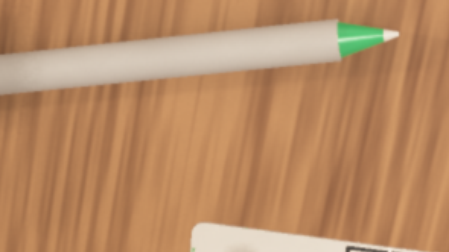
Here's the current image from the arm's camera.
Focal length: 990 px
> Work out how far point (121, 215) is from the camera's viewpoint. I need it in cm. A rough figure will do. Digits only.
26
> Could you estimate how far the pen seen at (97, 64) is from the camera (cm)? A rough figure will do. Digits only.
24
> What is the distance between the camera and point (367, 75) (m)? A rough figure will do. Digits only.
0.24
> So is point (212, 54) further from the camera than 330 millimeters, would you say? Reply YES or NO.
NO
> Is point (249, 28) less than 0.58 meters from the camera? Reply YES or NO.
YES
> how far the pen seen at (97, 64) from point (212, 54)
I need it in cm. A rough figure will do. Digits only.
3
